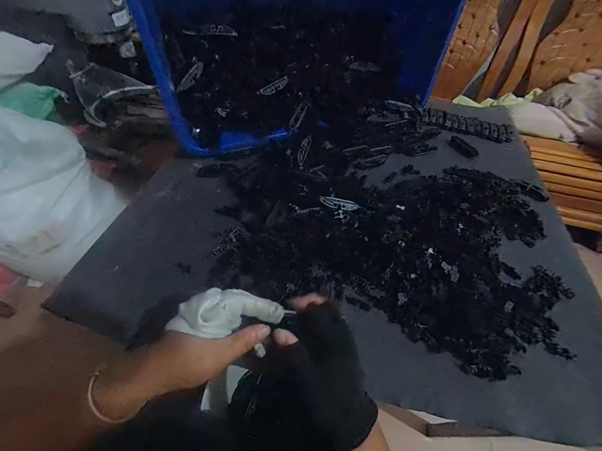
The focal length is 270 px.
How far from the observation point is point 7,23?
87.9 centimetres

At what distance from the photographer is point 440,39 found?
0.573 meters

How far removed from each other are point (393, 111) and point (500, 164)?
262 millimetres

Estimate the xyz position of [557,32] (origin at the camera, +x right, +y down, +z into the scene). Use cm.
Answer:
(108.9, -81.9, 114.2)

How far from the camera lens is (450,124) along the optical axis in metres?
0.705

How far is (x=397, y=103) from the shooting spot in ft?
2.120

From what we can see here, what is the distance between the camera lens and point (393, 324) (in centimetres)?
37.8

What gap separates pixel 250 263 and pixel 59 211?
68.8 cm

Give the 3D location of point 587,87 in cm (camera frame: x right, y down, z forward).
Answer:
(121.5, -58.6, 114.0)

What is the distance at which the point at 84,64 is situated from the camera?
1.082 m

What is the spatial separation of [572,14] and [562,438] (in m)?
1.579

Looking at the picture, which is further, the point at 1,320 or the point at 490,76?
the point at 490,76

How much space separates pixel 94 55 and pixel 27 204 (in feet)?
2.545

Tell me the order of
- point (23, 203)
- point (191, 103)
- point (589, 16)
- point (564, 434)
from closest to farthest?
point (564, 434) < point (191, 103) < point (23, 203) < point (589, 16)

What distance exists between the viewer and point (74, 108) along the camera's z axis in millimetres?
1096

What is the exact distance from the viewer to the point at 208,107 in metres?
0.577

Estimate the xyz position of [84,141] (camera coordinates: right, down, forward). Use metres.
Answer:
(-0.855, -0.331, 1.061)

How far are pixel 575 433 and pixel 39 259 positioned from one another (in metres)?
1.158

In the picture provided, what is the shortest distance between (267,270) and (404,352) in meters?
0.221

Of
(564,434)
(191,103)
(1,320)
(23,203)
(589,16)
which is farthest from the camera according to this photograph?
(589,16)

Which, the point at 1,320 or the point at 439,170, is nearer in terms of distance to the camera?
the point at 439,170

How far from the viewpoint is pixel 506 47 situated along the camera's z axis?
4.002 ft

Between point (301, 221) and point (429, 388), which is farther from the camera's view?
point (301, 221)
